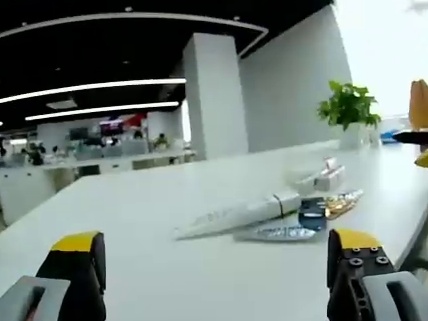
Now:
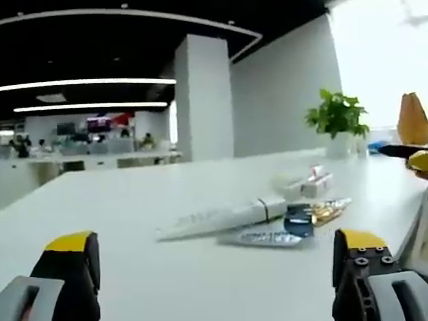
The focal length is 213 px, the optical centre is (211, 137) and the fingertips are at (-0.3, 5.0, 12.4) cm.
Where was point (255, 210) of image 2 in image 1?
[270, 205]
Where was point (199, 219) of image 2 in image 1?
[216, 217]
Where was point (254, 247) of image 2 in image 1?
[270, 242]
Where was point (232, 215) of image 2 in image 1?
[247, 212]
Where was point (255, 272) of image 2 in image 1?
[271, 266]
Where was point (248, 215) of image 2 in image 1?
[263, 211]
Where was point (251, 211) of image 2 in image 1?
[266, 207]
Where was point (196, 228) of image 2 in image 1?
[213, 226]
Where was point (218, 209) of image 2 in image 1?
[233, 206]
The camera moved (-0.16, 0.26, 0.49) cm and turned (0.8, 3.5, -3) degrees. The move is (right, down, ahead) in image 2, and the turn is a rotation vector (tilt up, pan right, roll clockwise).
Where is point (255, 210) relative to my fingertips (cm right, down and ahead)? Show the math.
Match in image 1: (270, 205)
Lens distortion: small
With the camera's turn undone = (270, 205) rotated by (-0.8, -3.5, 3) degrees = (253, 210)
Parallax in x = 253 − 255 = -2 px, too small to triangulate
Estimated depth ≈ 27.8 cm
Right of the camera ≈ 6.1 cm
Down from the camera ≈ 10.0 cm
Offset = (right, down, depth) − fingertips = (6.1, 10.0, 27.8) − (-0.3, 5.0, 12.4) = (6.4, 5.0, 15.4) cm
Between the fingers? no
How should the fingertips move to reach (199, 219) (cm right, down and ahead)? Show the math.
Match in image 1: (216, 217)
Lens distortion: small
With the camera's turn undone = (216, 217) rotated by (-0.8, -3.5, 3) degrees = (199, 220)
Parallax in y = 220 − 219 = 1 px, too small to triangulate
Estimated depth ≈ 27.4 cm
Right of the camera ≈ -1.7 cm
Down from the camera ≈ 11.1 cm
Offset = (right, down, depth) − fingertips = (-1.7, 11.1, 27.4) − (-0.3, 5.0, 12.4) = (-1.4, 6.1, 15.0) cm
Between the fingers? no
